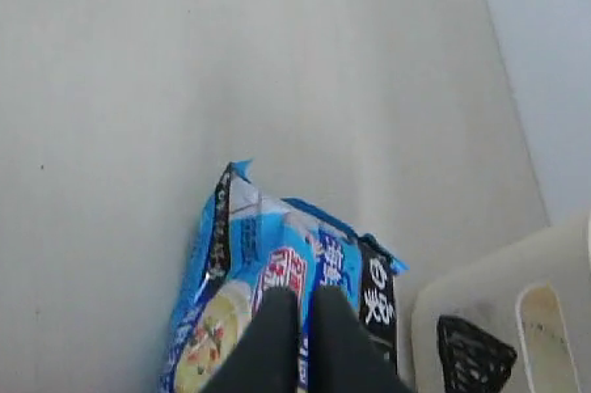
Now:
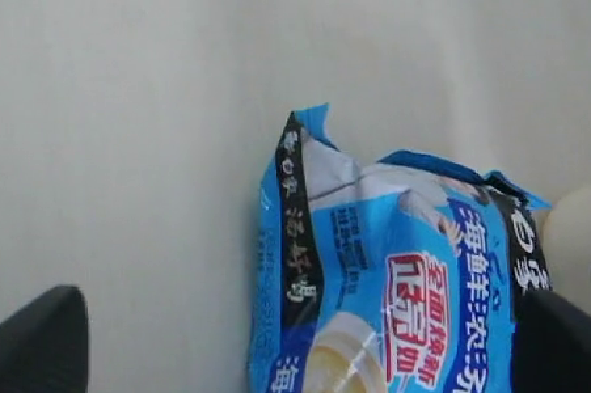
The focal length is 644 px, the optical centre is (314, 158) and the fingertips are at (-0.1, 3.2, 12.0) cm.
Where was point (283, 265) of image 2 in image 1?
[207, 256]
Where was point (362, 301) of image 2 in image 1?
[250, 276]
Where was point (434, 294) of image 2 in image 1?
[293, 275]
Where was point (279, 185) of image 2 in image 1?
[215, 206]
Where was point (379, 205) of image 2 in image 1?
[270, 219]
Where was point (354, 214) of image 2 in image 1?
[254, 223]
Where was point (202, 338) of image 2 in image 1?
[147, 292]
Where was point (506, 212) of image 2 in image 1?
[366, 255]
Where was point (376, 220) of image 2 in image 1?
[267, 229]
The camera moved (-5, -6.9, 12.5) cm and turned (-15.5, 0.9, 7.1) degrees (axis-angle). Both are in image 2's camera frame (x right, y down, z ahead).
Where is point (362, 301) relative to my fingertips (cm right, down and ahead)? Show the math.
Match in image 1: (250, 276)
Lens distortion: small
Corrected for the turn = (250, 276) rotated by (15.5, -0.9, -7.1) degrees = (245, 108)
Disparity in y = 108 - 301 = -193 px
Pixels from centre = 108 - 158 = -50 px
Depth = (focal length × move down - pixels from centre × move ahead) / disparity = (644 × (-6.9) - (-50) × 12.5) / (-193) = (-4443.6 - (-625)) / (-193) = -3818.6 / (-193) = 19.8 cm
Right of the camera = (x - centre x) × depth / focal length = (362 - 314) × 19.8 / 644 = 1.5 cm
Down from the camera = (y - centre y) × depth / focal length = (301 - 158) × 19.8 / 644 = 4.4 cm
From the fingertips = (right, down, depth) - fingertips = (1.5, 4.4, 19.8) - (-0.1, 3.2, 12.0) = (1.6, 1.2, 7.8) cm
Would the fingertips close on that exact spot? no
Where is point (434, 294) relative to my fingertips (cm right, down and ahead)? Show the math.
Match in image 1: (293, 275)
Lens distortion: small
Corrected for the turn = (293, 275) rotated by (15.5, -0.9, -7.1) degrees = (287, 102)
Disparity in y = 102 - 294 = -192 px
Pixels from centre = 102 - 158 = -56 px
Depth = (focal length × move down - pixels from centre × move ahead) / disparity = (644 × (-6.9) - (-56) × 12.5) / (-192) = (-4443.6 - (-700)) / (-192) = -3743.6 / (-192) = 19.5 cm
Right of the camera = (x - centre x) × depth / focal length = (434 - 314) × 19.5 / 644 = 3.6 cm
Down from the camera = (y - centre y) × depth / focal length = (294 - 158) × 19.5 / 644 = 4.1 cm
From the fingertips = (right, down, depth) - fingertips = (3.6, 4.1, 19.5) - (-0.1, 3.2, 12.0) = (3.7, 0.9, 7.5) cm
Would the fingertips close on that exact spot? no
